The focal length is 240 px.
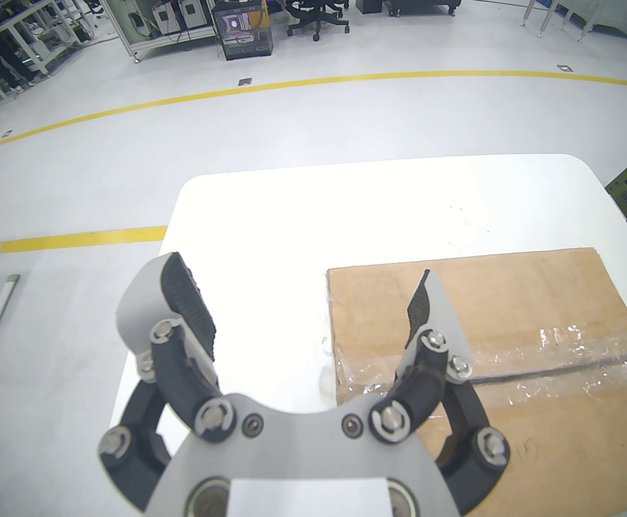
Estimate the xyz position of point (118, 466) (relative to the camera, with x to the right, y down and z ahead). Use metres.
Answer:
(-0.054, 0.059, 0.061)

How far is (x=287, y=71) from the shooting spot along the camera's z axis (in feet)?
6.75

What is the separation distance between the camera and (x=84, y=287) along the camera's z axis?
1.17 metres

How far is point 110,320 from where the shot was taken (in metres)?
1.07

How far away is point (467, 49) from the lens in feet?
6.93

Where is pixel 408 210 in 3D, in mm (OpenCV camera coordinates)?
(215, -106, 482)

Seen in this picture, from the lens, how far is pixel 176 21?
7.386ft

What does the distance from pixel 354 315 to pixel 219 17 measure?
305.4 cm

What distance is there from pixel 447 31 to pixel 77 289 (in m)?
4.03

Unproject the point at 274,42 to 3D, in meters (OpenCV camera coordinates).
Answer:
(-0.332, -2.362, 2.399)

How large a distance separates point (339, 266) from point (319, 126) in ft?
5.03

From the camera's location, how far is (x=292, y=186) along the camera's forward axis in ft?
1.78

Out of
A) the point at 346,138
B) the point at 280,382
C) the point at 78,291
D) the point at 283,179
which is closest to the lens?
the point at 280,382

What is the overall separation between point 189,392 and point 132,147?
2273 millimetres

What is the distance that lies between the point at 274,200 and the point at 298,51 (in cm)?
260.2

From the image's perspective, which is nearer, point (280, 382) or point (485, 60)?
point (280, 382)

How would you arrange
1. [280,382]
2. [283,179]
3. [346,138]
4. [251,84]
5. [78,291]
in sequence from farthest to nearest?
[251,84] > [346,138] > [78,291] > [283,179] > [280,382]

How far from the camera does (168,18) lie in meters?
2.21

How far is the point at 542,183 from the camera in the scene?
1.582 feet

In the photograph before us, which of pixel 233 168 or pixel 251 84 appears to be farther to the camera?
pixel 251 84

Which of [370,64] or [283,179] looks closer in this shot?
[283,179]

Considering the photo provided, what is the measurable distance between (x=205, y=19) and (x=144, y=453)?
358.1 centimetres

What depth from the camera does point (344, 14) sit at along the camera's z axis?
2707 millimetres
